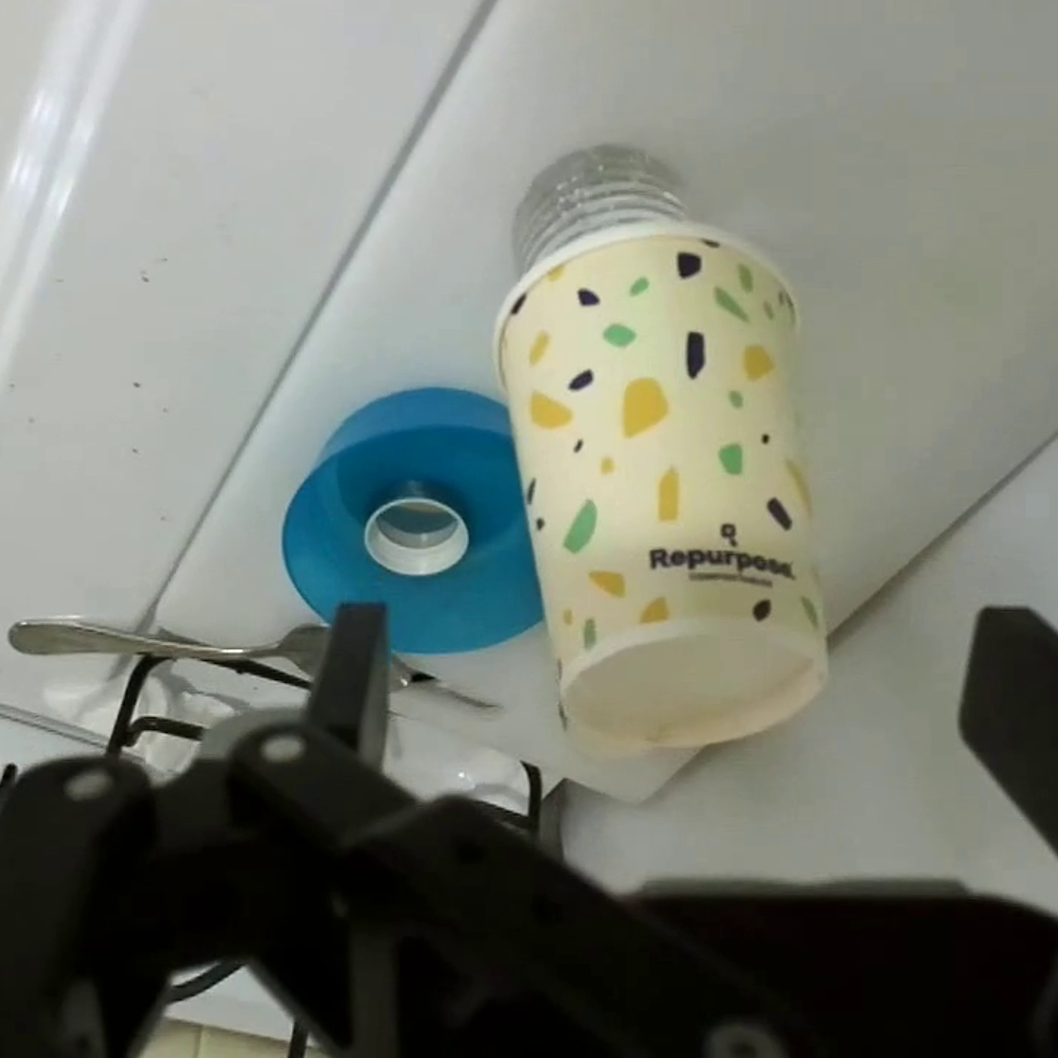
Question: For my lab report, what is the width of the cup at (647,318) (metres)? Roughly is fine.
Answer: 0.07

